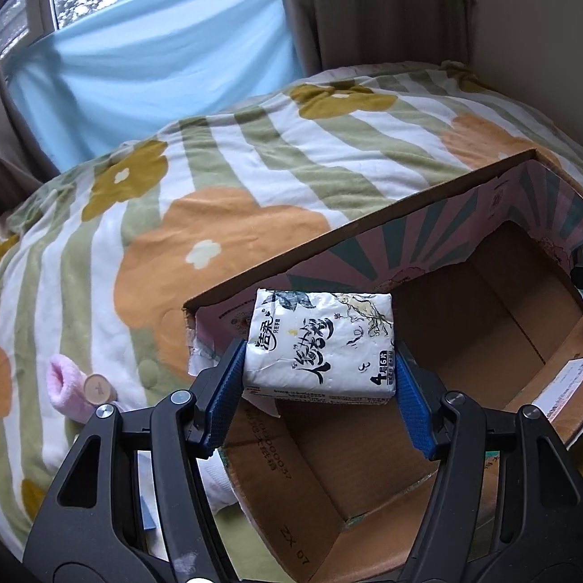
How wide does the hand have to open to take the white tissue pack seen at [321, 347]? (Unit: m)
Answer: 0.059 meters.
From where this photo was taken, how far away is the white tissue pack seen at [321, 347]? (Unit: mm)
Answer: 105 millimeters.
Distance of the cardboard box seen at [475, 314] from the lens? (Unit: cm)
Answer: 21.6 centimeters.
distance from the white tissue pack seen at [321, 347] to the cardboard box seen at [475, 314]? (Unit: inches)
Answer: 7.0 inches.
